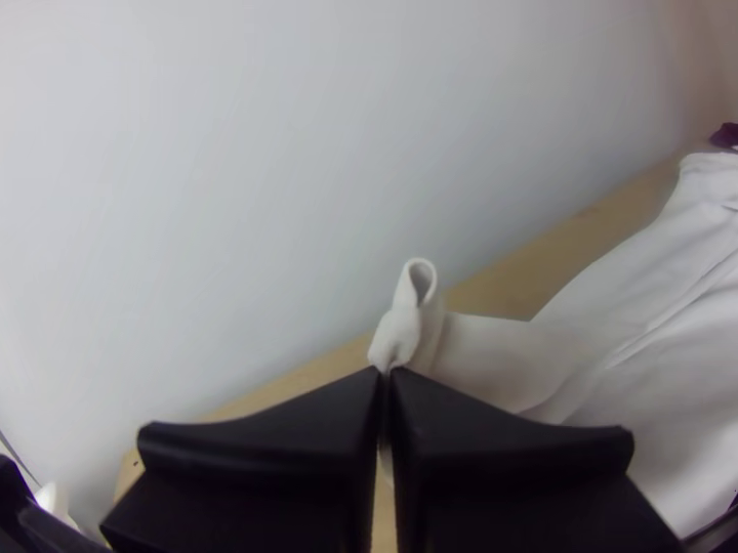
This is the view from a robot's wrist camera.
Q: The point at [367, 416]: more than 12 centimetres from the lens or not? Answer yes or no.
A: no
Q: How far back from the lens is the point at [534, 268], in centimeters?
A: about 31.2 centimetres
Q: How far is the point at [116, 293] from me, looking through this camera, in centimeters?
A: about 34.0 centimetres
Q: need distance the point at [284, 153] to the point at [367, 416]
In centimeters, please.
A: about 36.0 centimetres
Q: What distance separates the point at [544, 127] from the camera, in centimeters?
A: about 48.0 centimetres
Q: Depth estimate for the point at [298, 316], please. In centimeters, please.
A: about 41.8 centimetres
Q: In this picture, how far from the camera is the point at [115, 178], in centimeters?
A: about 31.2 centimetres
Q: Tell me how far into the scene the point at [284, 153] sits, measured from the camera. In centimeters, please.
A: about 37.0 centimetres
